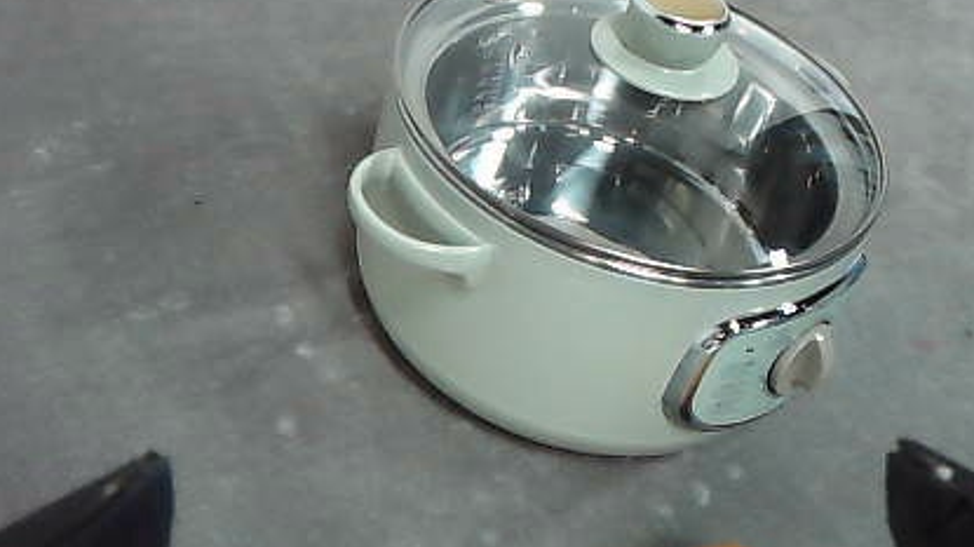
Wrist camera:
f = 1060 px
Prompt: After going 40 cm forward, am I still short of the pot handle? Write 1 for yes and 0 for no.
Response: 0

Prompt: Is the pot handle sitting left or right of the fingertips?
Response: Left

